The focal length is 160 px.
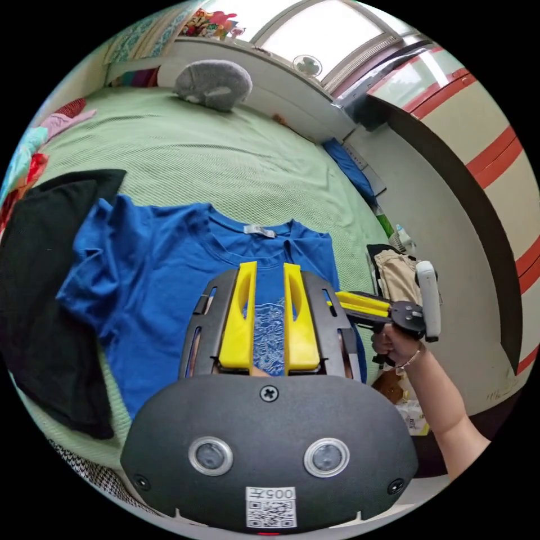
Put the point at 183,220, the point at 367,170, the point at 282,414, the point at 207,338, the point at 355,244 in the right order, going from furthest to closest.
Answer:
the point at 367,170 → the point at 355,244 → the point at 183,220 → the point at 207,338 → the point at 282,414

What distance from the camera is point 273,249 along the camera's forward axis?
34.8 cm

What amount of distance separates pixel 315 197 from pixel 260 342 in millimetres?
561

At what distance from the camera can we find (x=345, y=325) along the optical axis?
78 millimetres

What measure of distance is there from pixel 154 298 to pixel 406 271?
0.720m

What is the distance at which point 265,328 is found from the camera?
272 millimetres

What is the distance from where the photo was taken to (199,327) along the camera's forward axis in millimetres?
74

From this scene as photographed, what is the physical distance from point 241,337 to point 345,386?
0.165ft

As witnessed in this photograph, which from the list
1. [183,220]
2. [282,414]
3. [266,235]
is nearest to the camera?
[282,414]

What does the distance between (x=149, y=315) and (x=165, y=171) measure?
1.064 feet

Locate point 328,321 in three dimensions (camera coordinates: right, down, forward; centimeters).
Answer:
(3.0, 2.6, 8.0)

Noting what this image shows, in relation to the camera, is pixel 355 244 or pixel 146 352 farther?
pixel 355 244

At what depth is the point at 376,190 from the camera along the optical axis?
1.190 meters

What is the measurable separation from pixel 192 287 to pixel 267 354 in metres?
0.171

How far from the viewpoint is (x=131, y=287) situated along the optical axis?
17.0 centimetres

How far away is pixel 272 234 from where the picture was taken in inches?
14.32

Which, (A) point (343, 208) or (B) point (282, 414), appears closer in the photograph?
(B) point (282, 414)

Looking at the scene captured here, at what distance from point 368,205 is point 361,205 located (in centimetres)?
24.2

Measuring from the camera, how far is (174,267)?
0.222 m

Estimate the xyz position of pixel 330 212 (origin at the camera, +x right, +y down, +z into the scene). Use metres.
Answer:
(0.233, -0.248, 0.590)

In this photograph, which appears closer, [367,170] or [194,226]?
[194,226]

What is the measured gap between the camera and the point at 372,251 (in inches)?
22.41

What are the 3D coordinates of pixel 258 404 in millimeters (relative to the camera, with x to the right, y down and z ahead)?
(-5, 45, 43)
